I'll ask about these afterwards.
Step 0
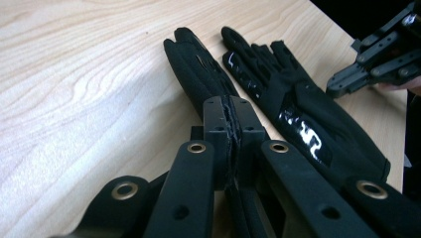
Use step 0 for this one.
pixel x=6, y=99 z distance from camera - 129 mm
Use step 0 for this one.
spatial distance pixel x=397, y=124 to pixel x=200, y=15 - 306 mm
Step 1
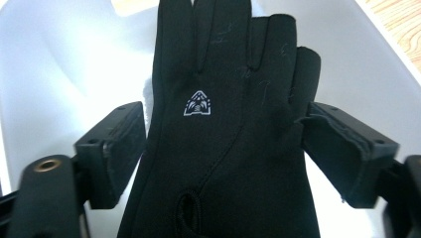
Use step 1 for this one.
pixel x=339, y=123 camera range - 81 mm
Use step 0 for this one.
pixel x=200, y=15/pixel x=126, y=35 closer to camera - pixel x=126, y=35
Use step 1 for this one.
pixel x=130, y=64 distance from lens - 206 mm
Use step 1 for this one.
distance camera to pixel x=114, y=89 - 203 mm
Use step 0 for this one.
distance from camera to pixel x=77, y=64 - 157 mm
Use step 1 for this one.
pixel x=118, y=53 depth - 199 mm
